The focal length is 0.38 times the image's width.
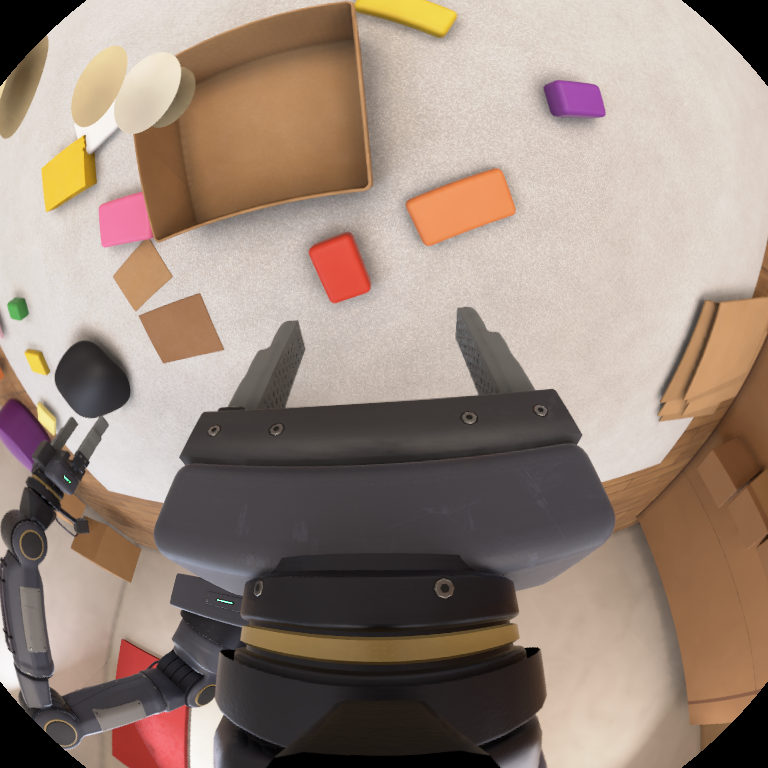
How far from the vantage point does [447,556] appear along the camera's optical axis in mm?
44

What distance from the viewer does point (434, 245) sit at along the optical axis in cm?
41.9

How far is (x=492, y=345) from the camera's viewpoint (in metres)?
0.119

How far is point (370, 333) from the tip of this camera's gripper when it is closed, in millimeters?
363

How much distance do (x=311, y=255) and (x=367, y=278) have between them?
3.62 inches

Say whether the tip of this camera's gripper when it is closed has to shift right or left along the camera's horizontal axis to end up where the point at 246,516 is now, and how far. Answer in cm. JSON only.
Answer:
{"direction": "left", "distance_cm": 2.6}

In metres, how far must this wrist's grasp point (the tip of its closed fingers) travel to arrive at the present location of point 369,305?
0.339

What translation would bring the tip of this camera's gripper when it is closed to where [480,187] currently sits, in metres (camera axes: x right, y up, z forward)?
(0.142, 0.252, 0.179)

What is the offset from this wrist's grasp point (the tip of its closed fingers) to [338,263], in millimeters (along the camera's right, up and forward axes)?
(-63, 145, 240)

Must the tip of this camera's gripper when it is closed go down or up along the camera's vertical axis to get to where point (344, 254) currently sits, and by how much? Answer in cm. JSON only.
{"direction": "up", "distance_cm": 15.6}

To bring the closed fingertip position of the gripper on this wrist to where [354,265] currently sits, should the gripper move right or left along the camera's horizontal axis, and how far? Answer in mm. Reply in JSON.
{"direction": "left", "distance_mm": 40}

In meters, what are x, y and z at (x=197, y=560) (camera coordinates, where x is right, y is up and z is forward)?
(-0.041, -0.039, 0.047)

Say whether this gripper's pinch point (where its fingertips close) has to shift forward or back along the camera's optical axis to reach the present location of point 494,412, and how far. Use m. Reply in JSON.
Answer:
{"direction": "back", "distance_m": 0.088}

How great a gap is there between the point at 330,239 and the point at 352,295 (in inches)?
3.69

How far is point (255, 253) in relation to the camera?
41.4 centimetres

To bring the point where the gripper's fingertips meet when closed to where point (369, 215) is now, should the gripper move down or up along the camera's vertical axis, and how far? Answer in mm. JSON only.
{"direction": "up", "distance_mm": 220}

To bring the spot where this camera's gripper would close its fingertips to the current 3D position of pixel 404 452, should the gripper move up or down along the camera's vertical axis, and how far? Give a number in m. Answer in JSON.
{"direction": "down", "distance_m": 0.047}

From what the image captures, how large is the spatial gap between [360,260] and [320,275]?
0.210ft

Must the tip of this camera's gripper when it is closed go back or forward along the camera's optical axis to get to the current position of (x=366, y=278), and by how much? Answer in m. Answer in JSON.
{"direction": "forward", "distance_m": 0.262}

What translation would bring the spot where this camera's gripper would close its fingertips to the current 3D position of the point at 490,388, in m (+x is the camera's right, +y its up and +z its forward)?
(0.044, -0.033, -0.054)
